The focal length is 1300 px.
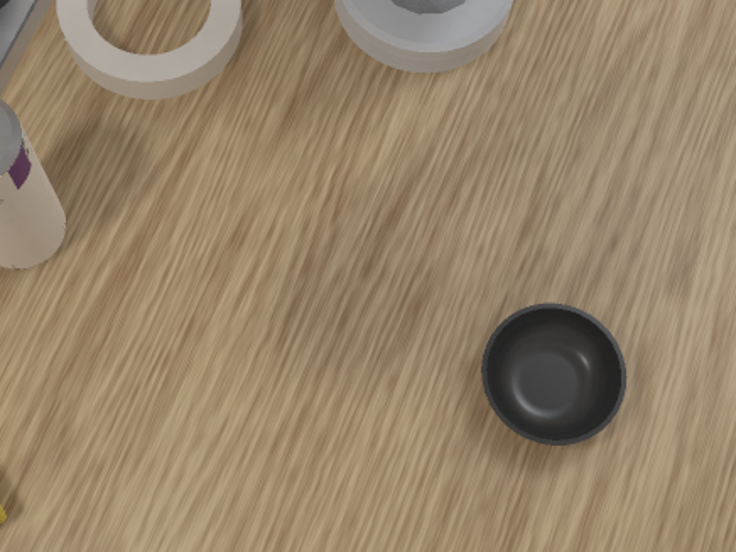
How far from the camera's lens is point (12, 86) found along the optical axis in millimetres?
813

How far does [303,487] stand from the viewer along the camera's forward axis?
29.20 inches

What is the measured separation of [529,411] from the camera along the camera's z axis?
29.79 inches

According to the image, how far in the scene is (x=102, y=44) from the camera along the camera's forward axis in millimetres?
798

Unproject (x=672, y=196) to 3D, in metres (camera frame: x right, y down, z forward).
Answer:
(0.190, -0.049, 0.808)

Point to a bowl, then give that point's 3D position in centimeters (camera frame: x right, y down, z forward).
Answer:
(554, 373), at (11.0, 5.8, 76.5)

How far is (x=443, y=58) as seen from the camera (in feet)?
2.649

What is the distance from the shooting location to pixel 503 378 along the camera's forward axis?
0.760m

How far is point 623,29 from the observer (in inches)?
33.25

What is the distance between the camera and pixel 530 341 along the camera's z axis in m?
0.769
